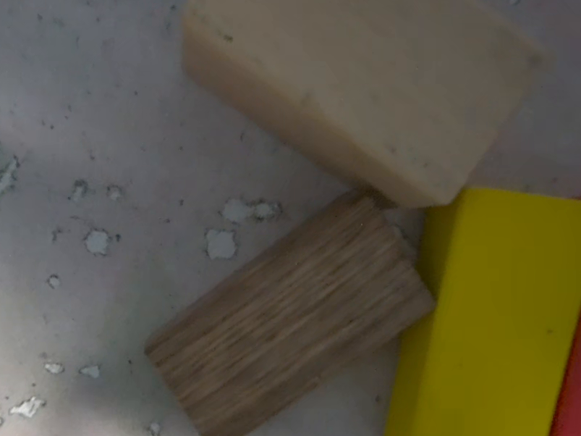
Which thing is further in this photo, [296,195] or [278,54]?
[296,195]

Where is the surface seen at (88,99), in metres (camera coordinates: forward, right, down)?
(0.115, -0.049, -0.027)

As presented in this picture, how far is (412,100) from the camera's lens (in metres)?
0.102

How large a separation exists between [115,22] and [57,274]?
0.058 metres

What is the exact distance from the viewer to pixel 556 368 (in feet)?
0.406

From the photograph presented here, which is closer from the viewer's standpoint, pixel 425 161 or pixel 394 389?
pixel 425 161

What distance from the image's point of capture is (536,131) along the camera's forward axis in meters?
0.139

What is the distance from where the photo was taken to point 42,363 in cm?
11.2

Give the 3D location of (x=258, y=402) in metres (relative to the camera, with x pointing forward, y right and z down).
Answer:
(0.110, -0.007, 0.039)

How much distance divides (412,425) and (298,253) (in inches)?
1.79

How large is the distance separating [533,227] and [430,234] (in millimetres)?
19

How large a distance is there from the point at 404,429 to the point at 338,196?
0.053 m

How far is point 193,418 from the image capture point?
107 mm

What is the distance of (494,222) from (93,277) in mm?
90

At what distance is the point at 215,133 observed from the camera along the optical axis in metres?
0.122

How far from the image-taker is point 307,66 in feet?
0.319

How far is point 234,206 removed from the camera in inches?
4.86

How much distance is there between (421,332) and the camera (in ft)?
0.404

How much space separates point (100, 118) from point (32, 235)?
1.27 inches

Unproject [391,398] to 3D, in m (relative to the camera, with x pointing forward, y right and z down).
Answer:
(0.131, 0.024, 0.043)

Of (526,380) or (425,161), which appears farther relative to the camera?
(526,380)
